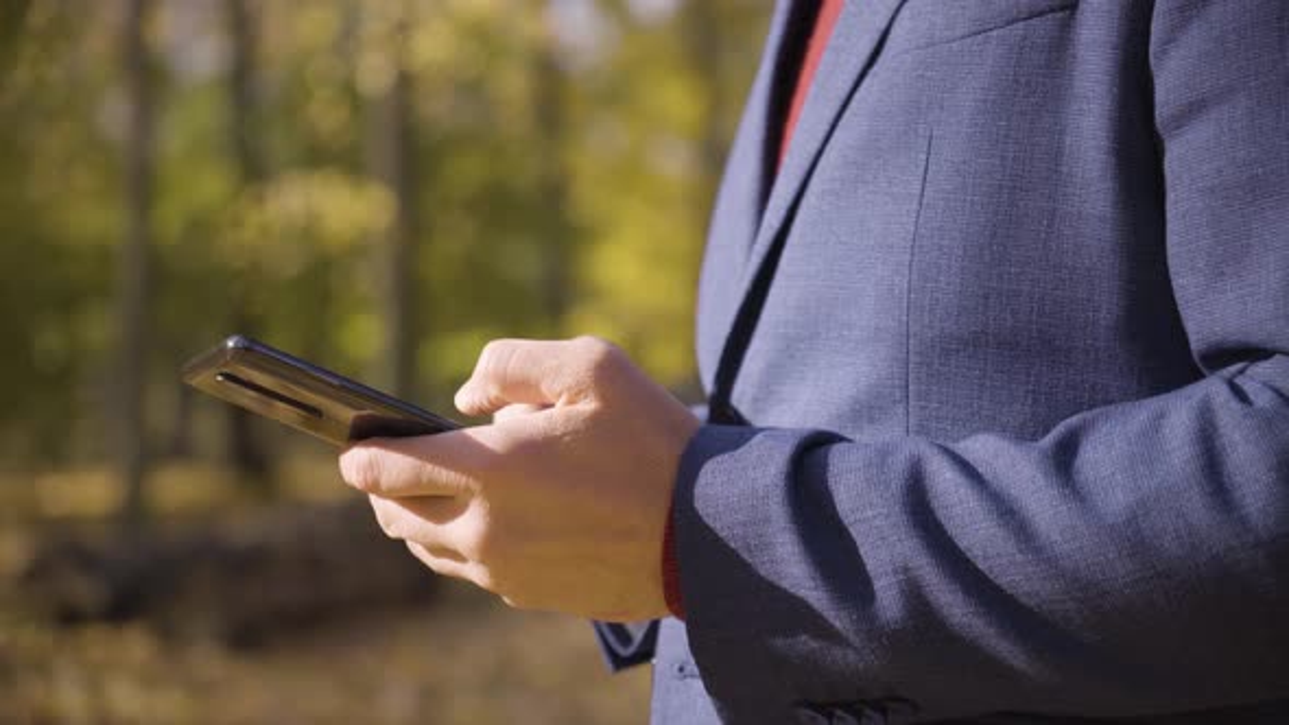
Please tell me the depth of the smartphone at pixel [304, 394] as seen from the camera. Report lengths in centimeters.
63.5

